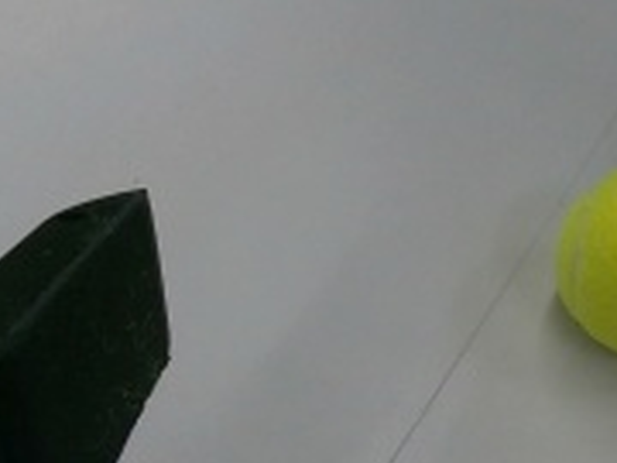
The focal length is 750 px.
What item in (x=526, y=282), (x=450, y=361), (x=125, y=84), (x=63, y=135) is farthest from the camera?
(x=125, y=84)

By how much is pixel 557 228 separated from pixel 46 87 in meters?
0.224

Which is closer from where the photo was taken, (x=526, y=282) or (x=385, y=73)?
(x=526, y=282)

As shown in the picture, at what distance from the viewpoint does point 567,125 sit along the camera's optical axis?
0.337 metres

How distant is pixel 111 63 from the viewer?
353 millimetres

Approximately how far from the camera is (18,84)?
0.342 m

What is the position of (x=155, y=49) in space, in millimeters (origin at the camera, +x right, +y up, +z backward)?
(-67, 82, -360)

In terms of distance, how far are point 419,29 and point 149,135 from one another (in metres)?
0.150

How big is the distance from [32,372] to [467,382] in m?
0.192

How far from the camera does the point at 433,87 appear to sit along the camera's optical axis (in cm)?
35.1

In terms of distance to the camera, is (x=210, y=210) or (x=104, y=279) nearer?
(x=104, y=279)

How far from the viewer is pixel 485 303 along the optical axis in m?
0.267

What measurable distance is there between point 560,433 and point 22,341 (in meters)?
0.201

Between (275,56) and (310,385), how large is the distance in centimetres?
17.8

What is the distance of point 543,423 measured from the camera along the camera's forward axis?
235 mm

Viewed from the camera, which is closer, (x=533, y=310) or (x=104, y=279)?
(x=104, y=279)

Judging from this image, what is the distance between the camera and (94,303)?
8.7 centimetres

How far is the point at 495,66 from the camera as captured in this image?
0.365 metres

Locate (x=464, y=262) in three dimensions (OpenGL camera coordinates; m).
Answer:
(0.060, -0.012, -0.280)

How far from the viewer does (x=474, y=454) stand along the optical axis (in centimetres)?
22.7

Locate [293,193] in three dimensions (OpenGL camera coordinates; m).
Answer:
(-0.005, 0.014, -0.301)

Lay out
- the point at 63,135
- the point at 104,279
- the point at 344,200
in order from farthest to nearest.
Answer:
1. the point at 63,135
2. the point at 344,200
3. the point at 104,279

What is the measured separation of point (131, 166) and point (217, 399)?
11.2cm
